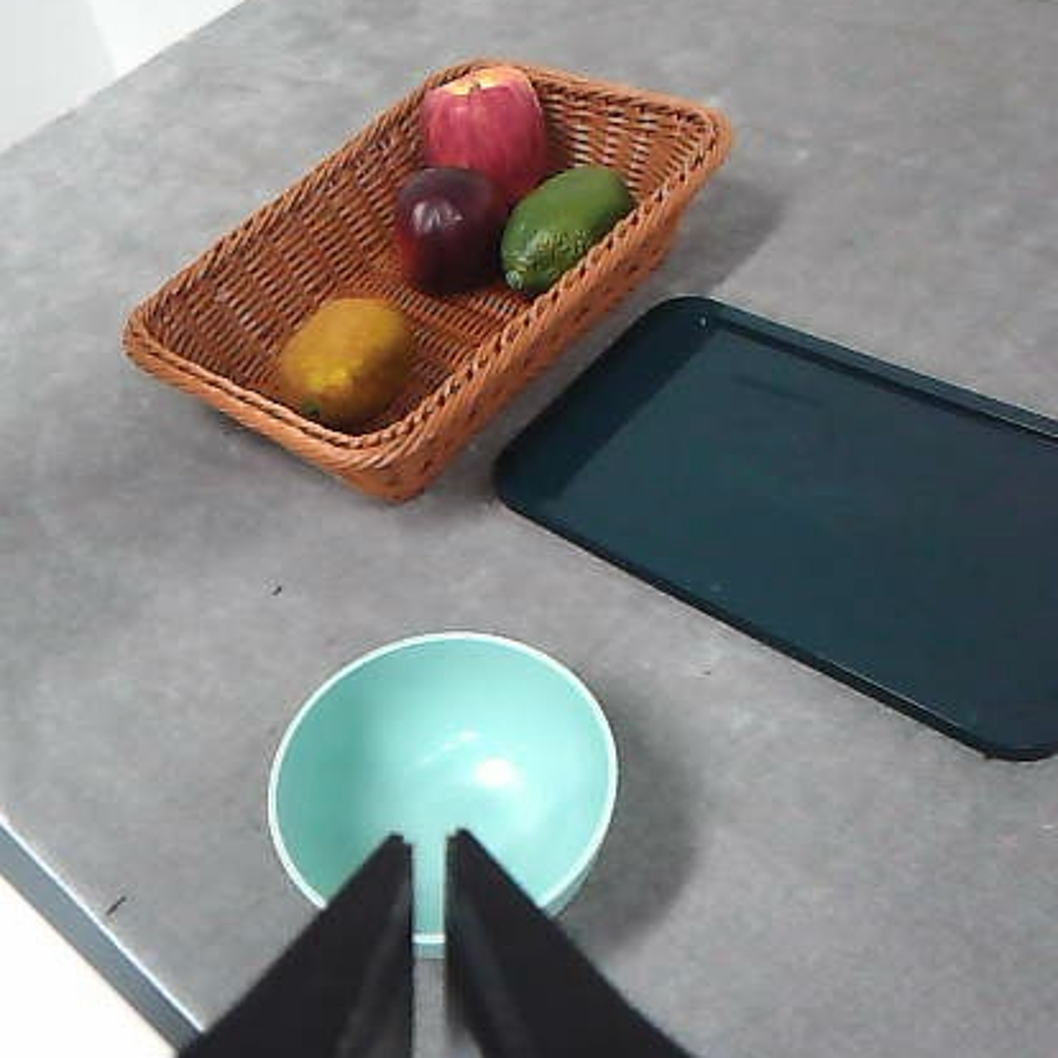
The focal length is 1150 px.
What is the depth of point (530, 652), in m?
0.411
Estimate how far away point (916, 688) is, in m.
0.433
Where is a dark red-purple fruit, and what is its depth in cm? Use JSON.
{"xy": [453, 221], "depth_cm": 58.1}
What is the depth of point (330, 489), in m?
0.563
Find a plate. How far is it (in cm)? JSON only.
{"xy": [852, 509], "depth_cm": 49.2}
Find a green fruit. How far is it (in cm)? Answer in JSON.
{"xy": [558, 221], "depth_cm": 56.8}
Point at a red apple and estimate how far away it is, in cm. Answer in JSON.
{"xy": [481, 118], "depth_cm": 61.1}
